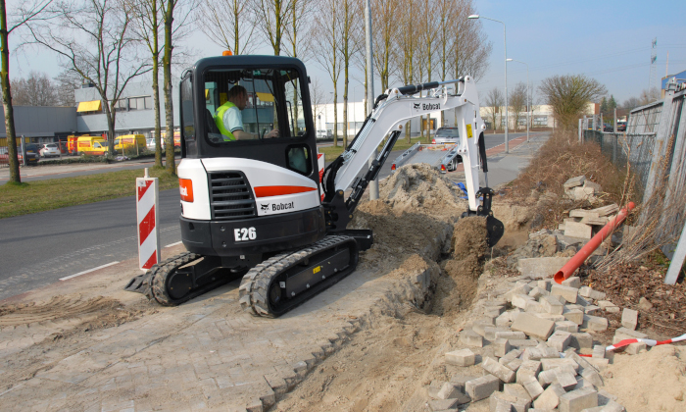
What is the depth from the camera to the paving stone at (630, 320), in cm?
453.9
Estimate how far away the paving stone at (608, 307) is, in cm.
491.8
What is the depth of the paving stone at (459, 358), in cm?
385.2
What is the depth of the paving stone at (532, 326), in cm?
427.3
